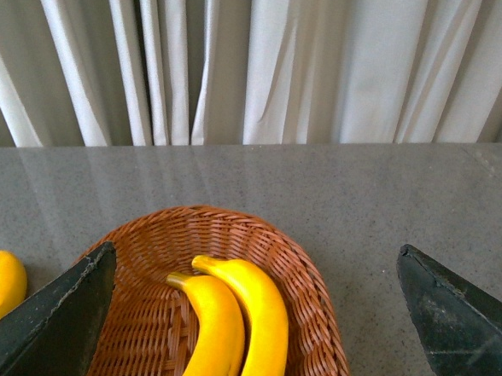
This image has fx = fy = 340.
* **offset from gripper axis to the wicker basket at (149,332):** 3 inches to the left, 9 inches down
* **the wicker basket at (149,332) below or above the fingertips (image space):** below
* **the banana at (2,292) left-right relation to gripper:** left
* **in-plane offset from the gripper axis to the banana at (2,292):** 9 inches to the left, 8 inches down
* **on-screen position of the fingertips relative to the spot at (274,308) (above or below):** above
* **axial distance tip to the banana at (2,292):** 6 inches
